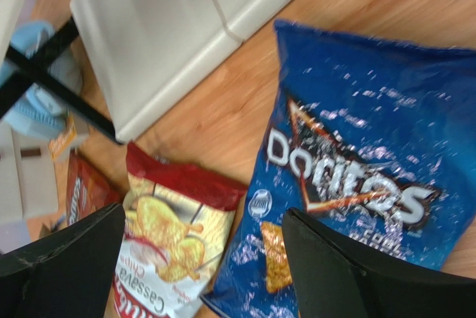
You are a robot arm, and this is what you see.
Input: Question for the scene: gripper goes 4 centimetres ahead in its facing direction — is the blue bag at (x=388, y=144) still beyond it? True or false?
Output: true
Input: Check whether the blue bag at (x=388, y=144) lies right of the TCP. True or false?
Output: true
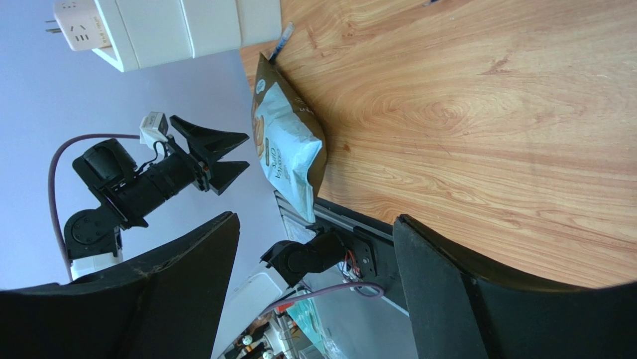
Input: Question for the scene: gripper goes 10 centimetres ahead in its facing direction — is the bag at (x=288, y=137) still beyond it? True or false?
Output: true
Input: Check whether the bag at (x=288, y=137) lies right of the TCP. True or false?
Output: false
